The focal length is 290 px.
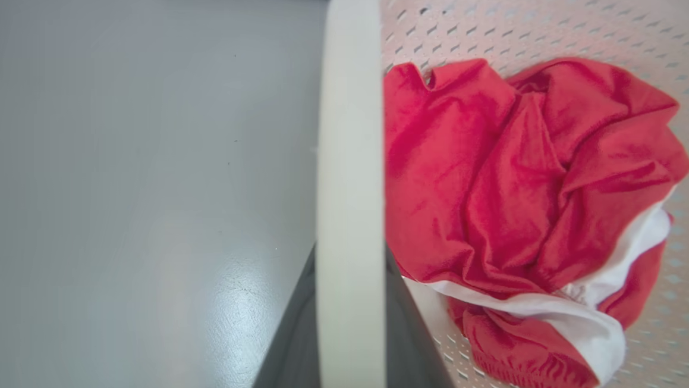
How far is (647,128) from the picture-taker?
14.6 centimetres

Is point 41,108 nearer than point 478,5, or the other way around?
point 478,5

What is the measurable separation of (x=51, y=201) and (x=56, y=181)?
0.55 inches

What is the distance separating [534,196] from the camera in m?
0.171

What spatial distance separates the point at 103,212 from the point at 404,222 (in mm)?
204

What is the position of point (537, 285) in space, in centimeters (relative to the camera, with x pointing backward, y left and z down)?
(-16.4, -11.2, 5.4)

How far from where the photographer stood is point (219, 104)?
0.686 ft

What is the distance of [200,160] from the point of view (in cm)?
20.8

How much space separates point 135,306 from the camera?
0.204 m

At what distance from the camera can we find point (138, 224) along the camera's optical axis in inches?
7.98

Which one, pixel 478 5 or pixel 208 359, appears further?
pixel 208 359

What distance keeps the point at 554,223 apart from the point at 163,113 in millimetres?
266

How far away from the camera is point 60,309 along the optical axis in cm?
19.6

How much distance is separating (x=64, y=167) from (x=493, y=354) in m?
0.293

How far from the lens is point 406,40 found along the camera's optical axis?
0.518ft

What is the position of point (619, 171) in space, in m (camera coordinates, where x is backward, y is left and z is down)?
(-0.146, -0.148, -0.012)
